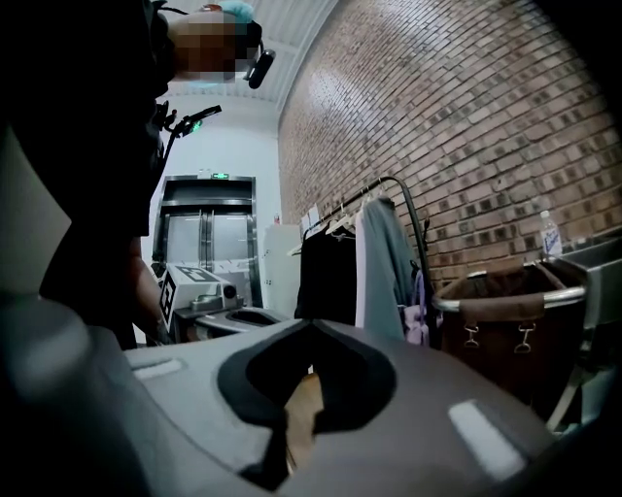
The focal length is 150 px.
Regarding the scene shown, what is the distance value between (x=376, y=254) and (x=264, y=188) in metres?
2.998

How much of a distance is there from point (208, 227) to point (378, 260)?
10.010 ft

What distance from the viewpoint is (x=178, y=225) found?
221.9cm

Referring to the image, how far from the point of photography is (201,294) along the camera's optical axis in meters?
0.154

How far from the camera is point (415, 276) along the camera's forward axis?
473 millimetres

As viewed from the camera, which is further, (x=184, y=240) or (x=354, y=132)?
(x=184, y=240)

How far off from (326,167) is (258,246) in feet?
6.274

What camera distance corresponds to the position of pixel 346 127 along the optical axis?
1049 mm

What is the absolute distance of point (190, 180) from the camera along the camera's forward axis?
85.46 inches

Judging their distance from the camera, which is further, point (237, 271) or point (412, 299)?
point (237, 271)

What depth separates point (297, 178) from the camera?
6.825ft

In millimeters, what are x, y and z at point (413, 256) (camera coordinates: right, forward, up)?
(397, 514, -32)

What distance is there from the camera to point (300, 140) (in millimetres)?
1916

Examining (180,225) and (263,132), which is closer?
(180,225)

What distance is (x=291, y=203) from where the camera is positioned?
238.4 cm

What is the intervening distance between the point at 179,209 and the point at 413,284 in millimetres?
3578

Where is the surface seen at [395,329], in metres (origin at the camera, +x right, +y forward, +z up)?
(0.215, 0.328, -0.213)

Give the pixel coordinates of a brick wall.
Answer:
(466,116)

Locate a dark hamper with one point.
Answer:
(514, 311)

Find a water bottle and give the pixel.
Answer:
[550, 233]
